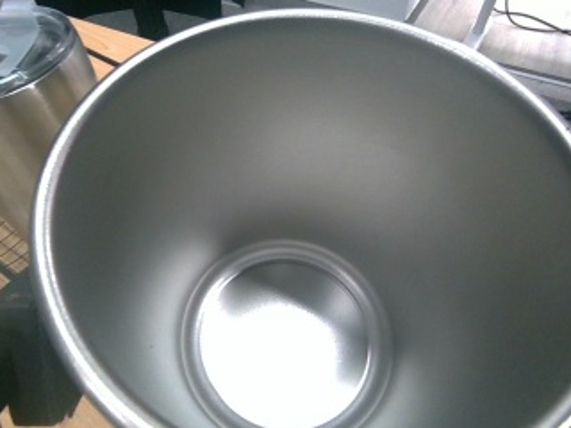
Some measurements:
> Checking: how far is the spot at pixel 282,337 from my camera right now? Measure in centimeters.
~12.5 centimetres.
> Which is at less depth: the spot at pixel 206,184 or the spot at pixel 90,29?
The spot at pixel 206,184.
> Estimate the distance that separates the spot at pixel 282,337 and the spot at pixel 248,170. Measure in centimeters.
~5.5 centimetres.
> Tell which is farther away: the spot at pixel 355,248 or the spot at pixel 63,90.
The spot at pixel 63,90.
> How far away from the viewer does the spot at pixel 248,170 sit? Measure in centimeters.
~11.4 centimetres.
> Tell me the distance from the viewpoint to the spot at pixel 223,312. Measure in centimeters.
~12.7 centimetres.
